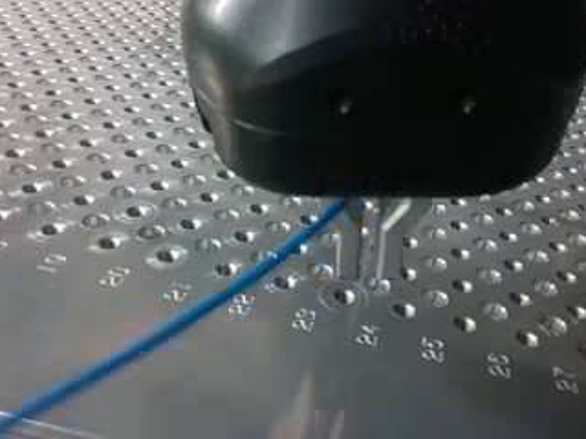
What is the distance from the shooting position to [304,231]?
0.685 feet

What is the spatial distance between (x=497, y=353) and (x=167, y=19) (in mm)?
344

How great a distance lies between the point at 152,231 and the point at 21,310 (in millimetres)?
51

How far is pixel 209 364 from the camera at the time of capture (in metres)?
0.150

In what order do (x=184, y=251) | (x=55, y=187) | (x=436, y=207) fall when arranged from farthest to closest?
(x=436, y=207), (x=55, y=187), (x=184, y=251)

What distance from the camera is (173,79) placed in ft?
1.040

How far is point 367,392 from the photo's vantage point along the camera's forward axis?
0.487 feet

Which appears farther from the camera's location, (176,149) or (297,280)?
(176,149)

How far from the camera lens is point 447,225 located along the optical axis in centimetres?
22.4

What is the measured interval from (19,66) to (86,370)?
0.217 m

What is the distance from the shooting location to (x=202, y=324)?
163 mm

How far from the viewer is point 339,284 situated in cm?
18.5

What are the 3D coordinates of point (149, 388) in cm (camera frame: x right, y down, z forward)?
(-3.6, 4.3, 14.2)

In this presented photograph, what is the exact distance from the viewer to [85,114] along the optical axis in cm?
26.7

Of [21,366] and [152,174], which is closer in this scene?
[21,366]

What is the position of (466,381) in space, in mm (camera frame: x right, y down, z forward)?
(50, 46, 156)

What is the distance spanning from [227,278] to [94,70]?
0.629ft
